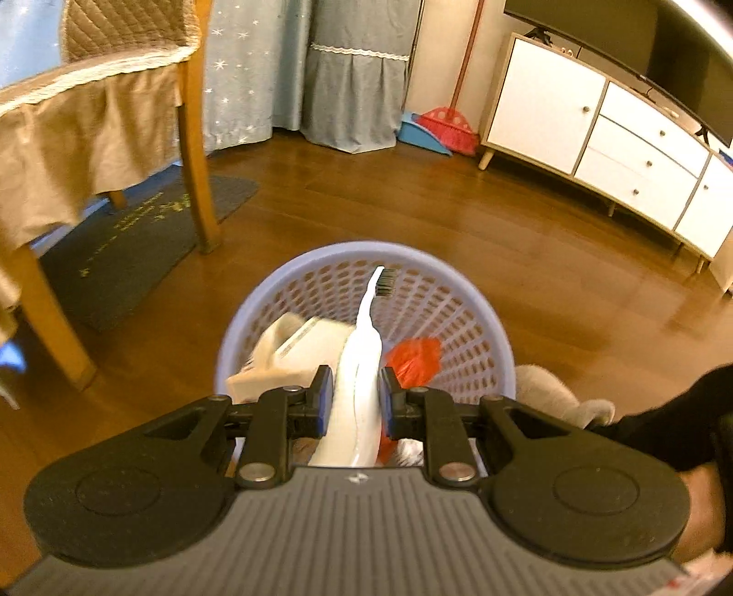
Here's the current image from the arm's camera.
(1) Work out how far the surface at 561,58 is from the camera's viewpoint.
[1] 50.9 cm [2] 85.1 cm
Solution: 2
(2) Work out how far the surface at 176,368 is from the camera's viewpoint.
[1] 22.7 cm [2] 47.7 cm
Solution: 2
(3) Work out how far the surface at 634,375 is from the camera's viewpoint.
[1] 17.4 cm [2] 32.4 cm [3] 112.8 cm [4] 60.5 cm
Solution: 4
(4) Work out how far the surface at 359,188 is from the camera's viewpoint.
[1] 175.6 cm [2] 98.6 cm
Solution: 2
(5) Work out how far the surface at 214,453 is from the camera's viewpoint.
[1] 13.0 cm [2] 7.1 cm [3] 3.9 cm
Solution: 2
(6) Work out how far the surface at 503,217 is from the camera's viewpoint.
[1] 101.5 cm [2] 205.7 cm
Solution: 1
